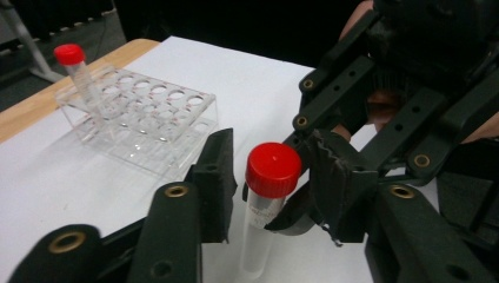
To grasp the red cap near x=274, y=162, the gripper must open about 0.02 meters.
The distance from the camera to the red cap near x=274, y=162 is 0.10 meters.
